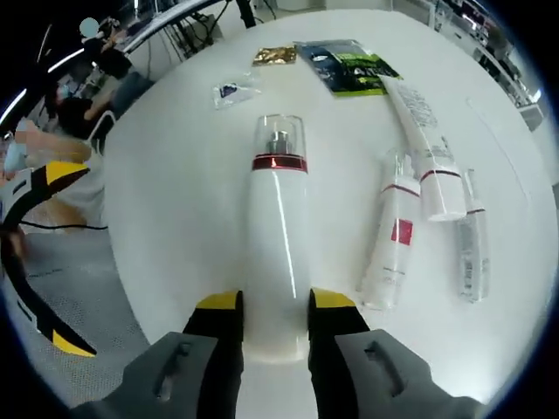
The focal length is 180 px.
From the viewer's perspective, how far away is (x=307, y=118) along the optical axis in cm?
16.4

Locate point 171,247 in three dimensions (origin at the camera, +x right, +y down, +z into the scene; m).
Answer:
(-0.100, 0.035, 0.153)

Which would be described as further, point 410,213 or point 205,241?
point 205,241

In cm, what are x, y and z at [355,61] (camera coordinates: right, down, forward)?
(11.0, -20.7, 17.7)

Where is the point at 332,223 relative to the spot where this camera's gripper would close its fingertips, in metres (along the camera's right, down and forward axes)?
(0.030, -0.046, 0.007)

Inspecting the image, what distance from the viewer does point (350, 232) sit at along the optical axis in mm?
131

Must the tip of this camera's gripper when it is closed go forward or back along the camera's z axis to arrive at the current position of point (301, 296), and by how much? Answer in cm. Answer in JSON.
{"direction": "back", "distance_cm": 3.5}

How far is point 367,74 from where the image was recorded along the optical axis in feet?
0.549

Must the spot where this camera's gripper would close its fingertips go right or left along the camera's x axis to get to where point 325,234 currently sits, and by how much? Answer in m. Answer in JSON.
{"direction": "right", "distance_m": 0.025}

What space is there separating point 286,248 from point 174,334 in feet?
0.232

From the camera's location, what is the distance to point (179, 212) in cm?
16.1

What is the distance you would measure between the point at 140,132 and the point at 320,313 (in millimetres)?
328

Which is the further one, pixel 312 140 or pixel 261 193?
pixel 312 140

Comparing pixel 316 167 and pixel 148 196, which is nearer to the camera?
pixel 316 167

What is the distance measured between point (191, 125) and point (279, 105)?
0.108 metres

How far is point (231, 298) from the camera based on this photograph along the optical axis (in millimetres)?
95

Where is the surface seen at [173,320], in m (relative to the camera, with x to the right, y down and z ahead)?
(-0.099, 0.106, 0.135)

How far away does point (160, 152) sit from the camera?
19.0 centimetres

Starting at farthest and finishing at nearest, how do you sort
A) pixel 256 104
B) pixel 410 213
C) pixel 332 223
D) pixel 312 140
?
pixel 256 104 > pixel 312 140 > pixel 332 223 > pixel 410 213

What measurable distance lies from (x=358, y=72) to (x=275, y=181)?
0.202m

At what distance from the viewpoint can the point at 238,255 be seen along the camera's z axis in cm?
14.1

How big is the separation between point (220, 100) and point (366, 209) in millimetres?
203

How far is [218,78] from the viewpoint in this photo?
211 millimetres

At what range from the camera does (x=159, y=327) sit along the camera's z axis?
5.30 inches

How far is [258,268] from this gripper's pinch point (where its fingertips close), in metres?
0.045

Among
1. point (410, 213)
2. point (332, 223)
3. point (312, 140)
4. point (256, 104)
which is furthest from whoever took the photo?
point (256, 104)

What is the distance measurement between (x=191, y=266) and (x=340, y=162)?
156mm
